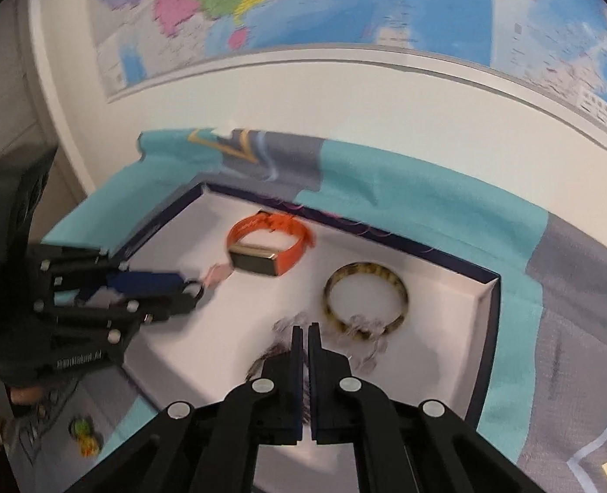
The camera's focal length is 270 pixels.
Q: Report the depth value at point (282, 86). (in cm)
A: around 27.5cm
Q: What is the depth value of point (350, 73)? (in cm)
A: around 22.6cm
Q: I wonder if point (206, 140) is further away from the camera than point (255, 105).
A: yep
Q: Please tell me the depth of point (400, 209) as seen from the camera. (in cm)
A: around 26.7cm
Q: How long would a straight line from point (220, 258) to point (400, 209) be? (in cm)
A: around 18.6cm
